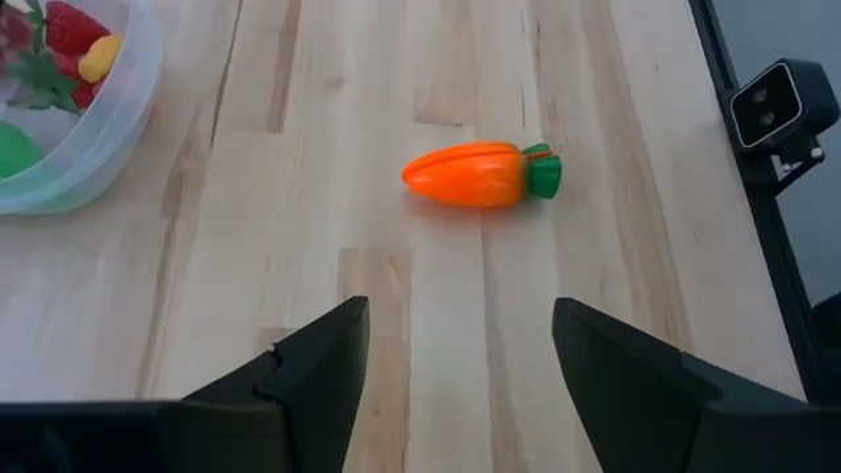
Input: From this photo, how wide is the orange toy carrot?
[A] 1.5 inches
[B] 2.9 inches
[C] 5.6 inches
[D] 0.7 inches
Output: A
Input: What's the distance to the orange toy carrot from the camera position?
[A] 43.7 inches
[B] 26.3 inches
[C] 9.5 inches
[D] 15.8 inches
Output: C
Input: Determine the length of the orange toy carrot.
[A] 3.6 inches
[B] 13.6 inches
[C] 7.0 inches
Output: A
